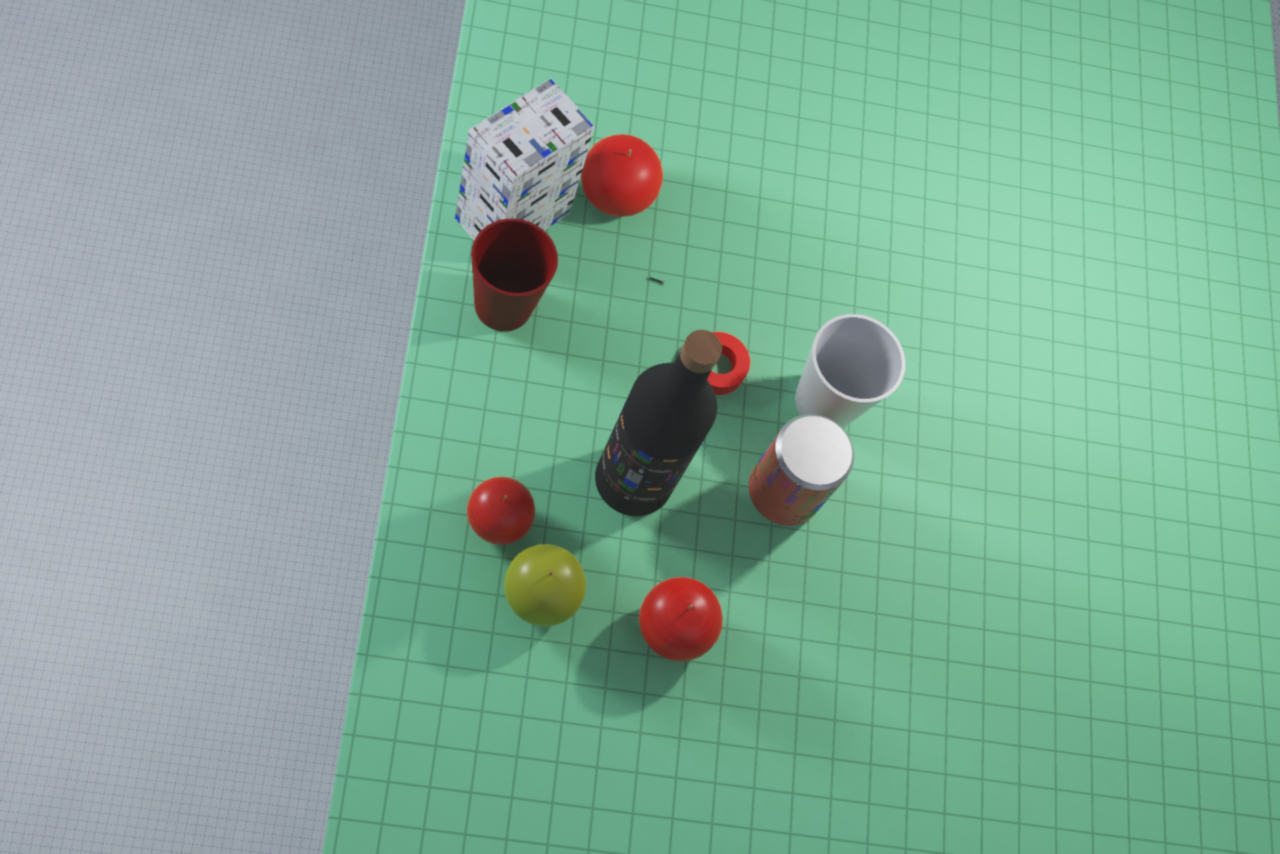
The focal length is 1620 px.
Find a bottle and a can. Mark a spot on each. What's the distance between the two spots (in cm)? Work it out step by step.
Bottle: at (660, 429), depth ≈ 134.6 cm
Can: at (801, 469), depth ≈ 145.4 cm
Gap in the image plane ≈ 13.3 cm
Depth gap = 145.4 − 134.6 = 10.8 cm
Total distance = √(gap in the image plane² + depth gap²) = √(13.3² + 10.8²) = 17.1 cm
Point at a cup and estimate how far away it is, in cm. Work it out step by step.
Position in the image: (849, 369)
Edges: (836, 422), (871, 318)
Span in the image = √((871 − 836)² + (422 − 318)²) = 110 px
Actual span ≈ 10.4 cm
Distance from the camera = focal length × actual span ÷ span in the image = 1620 × 10.4 ÷ 110 = 153.2 cm
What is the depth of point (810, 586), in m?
1.532
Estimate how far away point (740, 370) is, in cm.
158.3
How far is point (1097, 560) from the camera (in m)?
1.598
